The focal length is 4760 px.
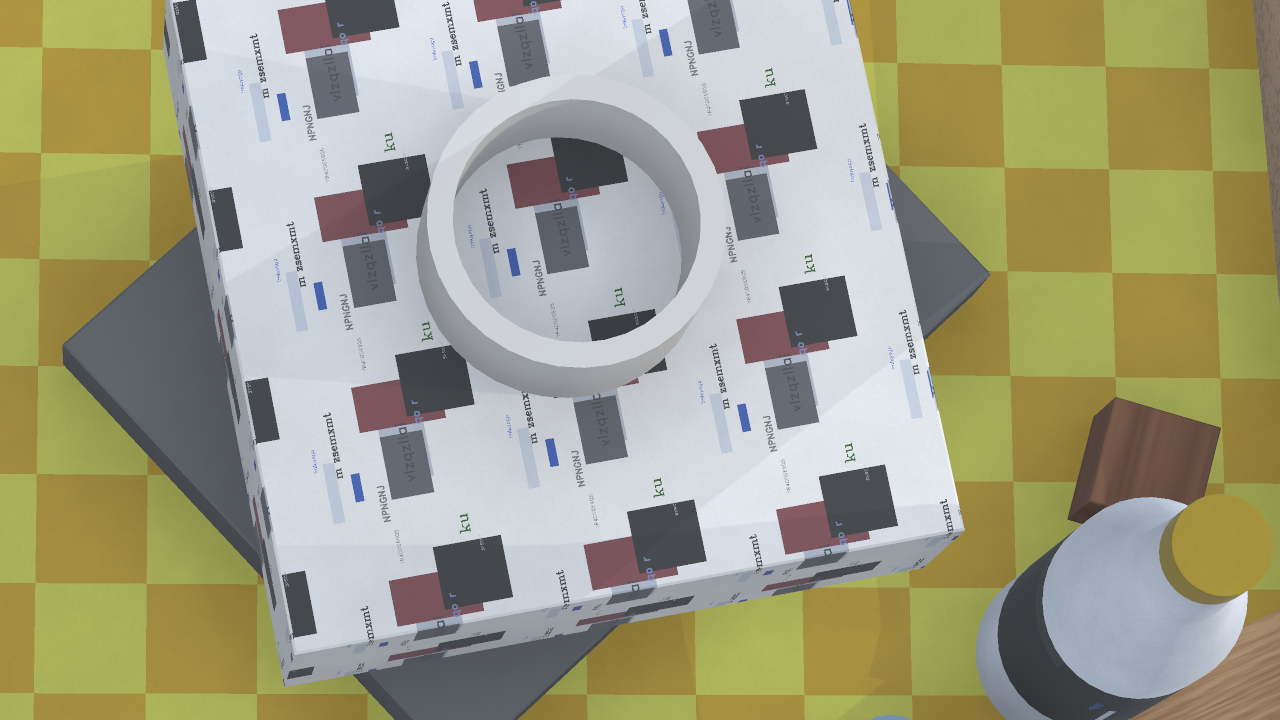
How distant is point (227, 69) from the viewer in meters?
1.495

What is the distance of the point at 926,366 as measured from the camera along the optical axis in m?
1.501

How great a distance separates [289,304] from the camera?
1.482 m

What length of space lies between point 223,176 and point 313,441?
3.49 inches

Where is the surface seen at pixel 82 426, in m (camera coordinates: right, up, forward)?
(-0.185, -0.022, 1.581)

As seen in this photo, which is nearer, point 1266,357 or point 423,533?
point 423,533

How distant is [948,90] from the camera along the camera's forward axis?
1638 millimetres

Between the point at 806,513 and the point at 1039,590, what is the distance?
0.078 m

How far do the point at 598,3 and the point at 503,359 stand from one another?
131 mm

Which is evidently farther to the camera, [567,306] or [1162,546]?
[567,306]

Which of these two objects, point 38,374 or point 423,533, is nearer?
point 423,533

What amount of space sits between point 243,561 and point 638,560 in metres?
0.165

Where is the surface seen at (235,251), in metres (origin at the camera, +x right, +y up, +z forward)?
(-0.126, 0.034, 1.483)

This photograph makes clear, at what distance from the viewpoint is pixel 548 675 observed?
154.7 centimetres

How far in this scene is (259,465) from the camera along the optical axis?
1.471 meters

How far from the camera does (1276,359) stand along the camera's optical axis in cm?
163.2

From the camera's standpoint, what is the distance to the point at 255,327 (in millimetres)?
1479
